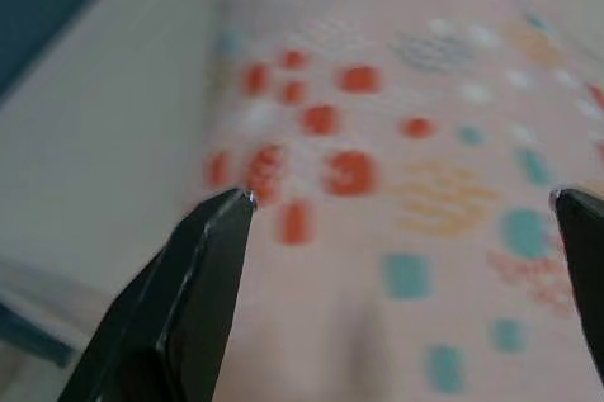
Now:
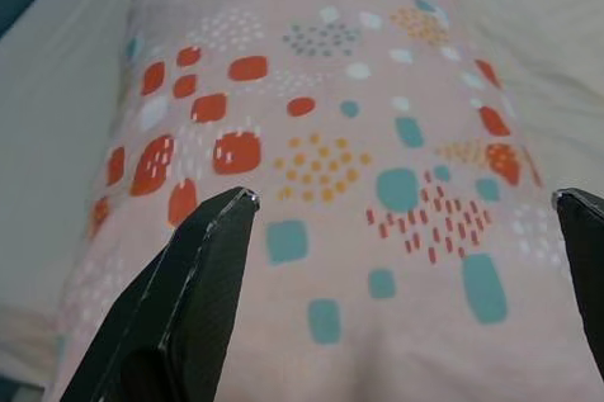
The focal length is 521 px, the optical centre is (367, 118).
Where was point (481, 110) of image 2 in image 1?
[601, 146]
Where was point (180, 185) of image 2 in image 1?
[292, 203]
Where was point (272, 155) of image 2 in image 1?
[389, 180]
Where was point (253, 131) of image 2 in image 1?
[368, 151]
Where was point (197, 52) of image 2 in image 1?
[301, 56]
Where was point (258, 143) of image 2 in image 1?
[374, 166]
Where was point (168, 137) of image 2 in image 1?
[276, 148]
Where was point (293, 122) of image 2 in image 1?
[411, 145]
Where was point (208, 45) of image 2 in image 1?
[313, 49]
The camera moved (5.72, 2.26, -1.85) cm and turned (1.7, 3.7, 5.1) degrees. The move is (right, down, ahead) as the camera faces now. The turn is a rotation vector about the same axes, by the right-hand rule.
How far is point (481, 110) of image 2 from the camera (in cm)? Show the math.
Match in image 1: (601, 146)
Lens distortion: small
Corrected for the turn = (601, 146) rotated by (-1.7, -3.7, -5.1) degrees = (564, 142)
Parallax in x = 564 − 481 = 83 px
Pixels from centre = 564 − 367 = 197 px
Depth = (focal length × move right − pixels from centre × move ahead) / parallax = (521 × 5.72 − 197 × (-1.85)) / 83 = (2980.12 − (-364.45)) / 83 = 3344.57 / 83 = 40.3 cm
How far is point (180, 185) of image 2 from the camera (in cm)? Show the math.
Match in image 1: (292, 203)
Lens distortion: small
Corrected for the turn = (292, 203) rotated by (-1.7, -3.7, -5.1) degrees = (266, 228)
Parallax in x = 266 − 180 = 86 px
Pixels from centre = 266 − 367 = -101 px
Depth = (focal length × move right − pixels from centre × move ahead) / parallax = (521 × 5.72 − (-101) × (-1.85)) / 86 = (2980.12 − 186.85) / 86 = 2793.27 / 86 = 32.5 cm
